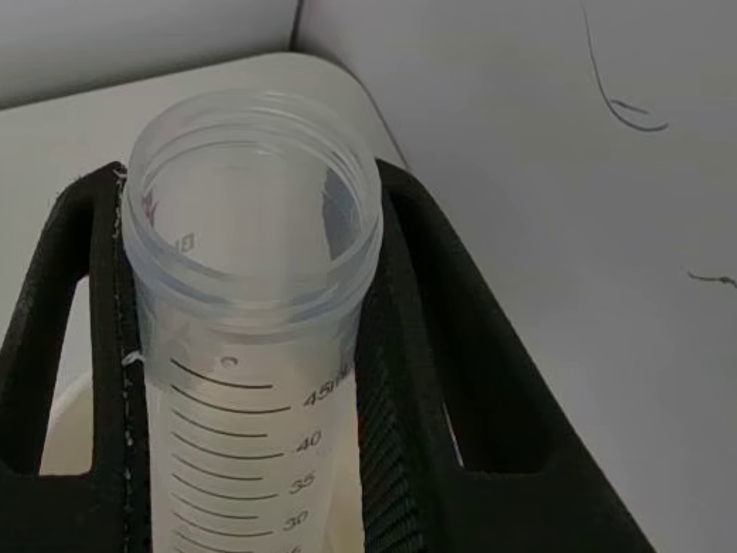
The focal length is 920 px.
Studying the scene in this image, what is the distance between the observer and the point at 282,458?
123 mm

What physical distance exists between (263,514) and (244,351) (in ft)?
0.116

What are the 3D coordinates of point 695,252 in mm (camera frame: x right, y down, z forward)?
(61, -5, 196)

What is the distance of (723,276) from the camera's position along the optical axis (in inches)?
7.54

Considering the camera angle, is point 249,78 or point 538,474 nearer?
point 538,474

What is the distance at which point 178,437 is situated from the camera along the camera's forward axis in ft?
0.389

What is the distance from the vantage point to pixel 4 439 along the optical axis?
82 mm

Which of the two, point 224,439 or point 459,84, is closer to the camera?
point 224,439

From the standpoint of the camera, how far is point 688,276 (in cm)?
20.0

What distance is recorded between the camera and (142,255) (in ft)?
0.339

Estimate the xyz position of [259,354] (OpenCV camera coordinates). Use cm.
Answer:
(-1.3, 0.9, 10.6)

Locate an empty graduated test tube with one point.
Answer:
[248,279]

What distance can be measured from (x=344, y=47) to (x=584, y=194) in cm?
12.3

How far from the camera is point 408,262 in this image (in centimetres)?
10.9

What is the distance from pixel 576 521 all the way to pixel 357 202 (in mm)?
46

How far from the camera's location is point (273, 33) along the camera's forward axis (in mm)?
341

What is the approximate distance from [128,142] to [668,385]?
17.4 centimetres

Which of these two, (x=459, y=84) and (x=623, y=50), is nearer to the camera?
(x=623, y=50)
